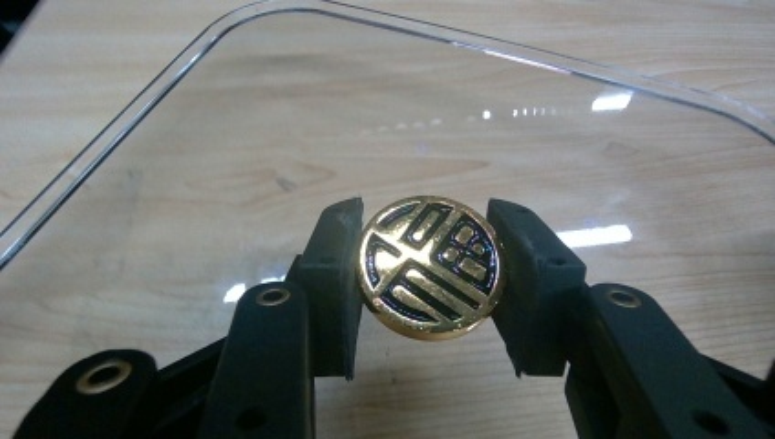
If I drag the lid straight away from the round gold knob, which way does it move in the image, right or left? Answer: Left
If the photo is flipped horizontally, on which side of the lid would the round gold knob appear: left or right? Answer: Left
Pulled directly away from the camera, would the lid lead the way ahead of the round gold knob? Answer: Yes
